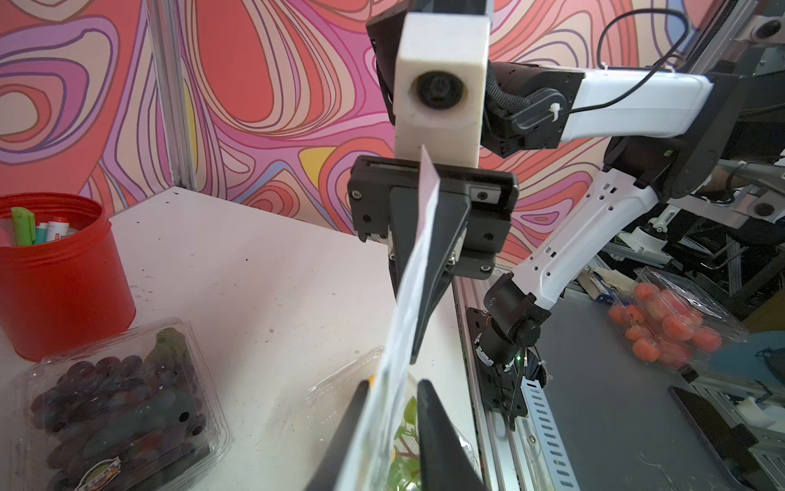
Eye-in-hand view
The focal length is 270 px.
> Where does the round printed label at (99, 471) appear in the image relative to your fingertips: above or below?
Below
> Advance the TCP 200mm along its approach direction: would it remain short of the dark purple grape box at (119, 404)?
Nope
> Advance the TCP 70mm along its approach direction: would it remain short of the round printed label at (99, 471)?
Nope
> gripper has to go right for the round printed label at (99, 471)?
Nope
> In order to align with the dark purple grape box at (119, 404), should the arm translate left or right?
left
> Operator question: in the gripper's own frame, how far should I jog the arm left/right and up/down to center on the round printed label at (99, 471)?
Left 228mm; down 157mm
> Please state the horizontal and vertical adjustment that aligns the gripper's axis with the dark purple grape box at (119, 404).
Left 255mm; down 154mm
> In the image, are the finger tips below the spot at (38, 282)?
Yep
